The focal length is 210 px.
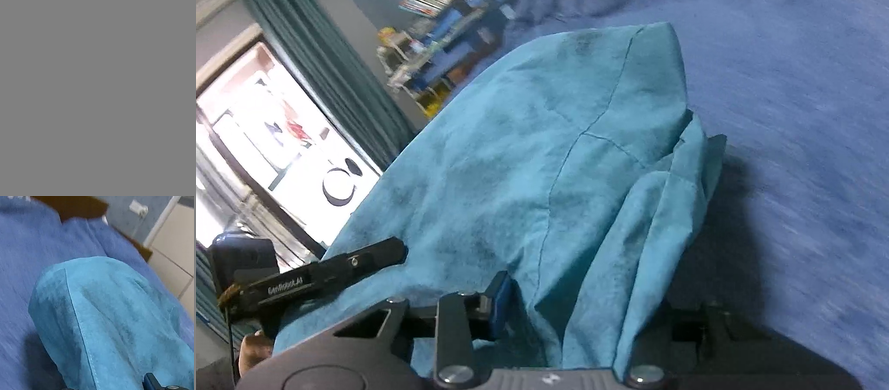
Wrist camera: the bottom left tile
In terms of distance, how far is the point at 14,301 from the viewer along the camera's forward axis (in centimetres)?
35.8

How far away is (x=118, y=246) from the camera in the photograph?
1.172 m

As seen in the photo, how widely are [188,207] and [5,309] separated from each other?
1898 mm

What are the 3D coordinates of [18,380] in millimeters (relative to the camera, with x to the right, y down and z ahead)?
(-98, 101, 226)

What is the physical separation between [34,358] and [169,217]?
1.996 m

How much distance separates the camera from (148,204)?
6.717 feet

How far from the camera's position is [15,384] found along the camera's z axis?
218mm

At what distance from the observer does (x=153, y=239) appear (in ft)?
6.599

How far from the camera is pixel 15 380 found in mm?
224

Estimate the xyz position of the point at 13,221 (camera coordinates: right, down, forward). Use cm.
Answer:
(-42.9, -37.1, 97.4)

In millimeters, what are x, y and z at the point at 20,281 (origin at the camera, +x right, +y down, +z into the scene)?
(-159, -27, 421)

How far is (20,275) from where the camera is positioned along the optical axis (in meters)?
0.443

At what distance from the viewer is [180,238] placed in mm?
1714

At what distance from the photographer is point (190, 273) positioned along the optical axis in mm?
1527
